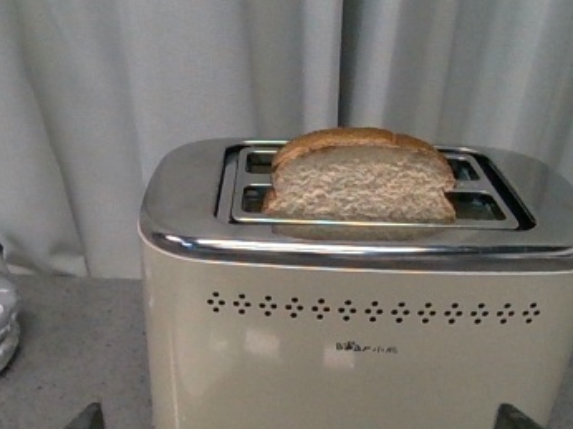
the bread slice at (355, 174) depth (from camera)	34.9 centimeters.
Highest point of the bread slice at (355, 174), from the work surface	20.9 centimeters.
